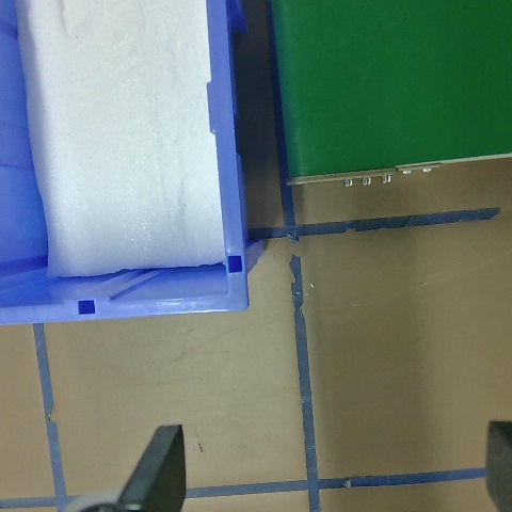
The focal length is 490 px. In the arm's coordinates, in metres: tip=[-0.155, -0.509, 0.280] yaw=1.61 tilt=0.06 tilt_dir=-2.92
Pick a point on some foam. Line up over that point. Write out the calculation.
Foam: pixel (117, 68)
Going straight down, the gripper lands at: (313, 304)
Gap right in the image ≈ -0.153 m
Gap up in the image ≈ 0.200 m
Image right, in the arm's axes = (cos(yaw), sin(yaw)) = (cos(1.61), sin(1.61)) = (-0.039, 0.999)
Image up, in the arm's axes = (-sin(yaw), cos(yaw)) = (-0.999, -0.039)
Move = gap right × image right + gap up × image up = -0.153 × (-0.039, 0.999) + 0.200 × (-0.999, -0.039) = (-0.194, -0.161) m
Goal = tip + move = (-0.155, -0.509) + (-0.194, -0.161) = (-0.349, -0.670) m
Length of the move = √((-0.194)² + (-0.161)²) = 0.252 m
Lined up before moving (within 0.02 m)? 0.252 ≥ 0.02, so no
